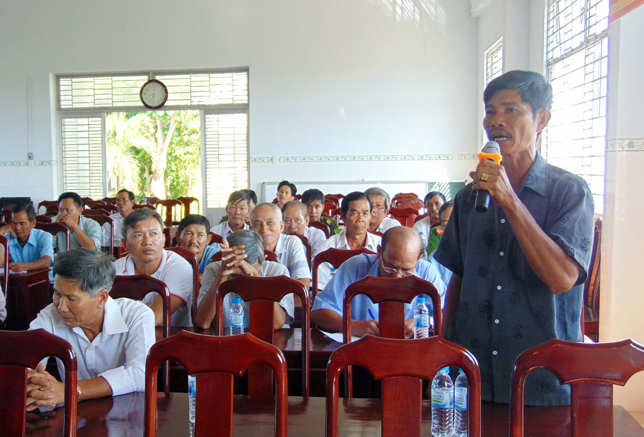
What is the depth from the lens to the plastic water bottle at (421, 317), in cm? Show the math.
Edge pixels: (421, 295), (421, 338)
Actual span parallel to the image plane ~ 18.1 cm
Apparent span = 338 - 295 = 43 px
Focal length ~ 550 px
Distance from the camera = focal length * actual span / apparent span = 550 * 18.1 / 43 = 231.5 cm
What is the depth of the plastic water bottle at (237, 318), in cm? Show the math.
Edge pixels: (237, 297), (237, 334)
Actual span parallel to the image plane ~ 16.7 cm
Apparent span = 334 - 297 = 37 px
Distance from the camera = focal length * actual span / apparent span = 550 * 16.7 / 37 = 248.2 cm
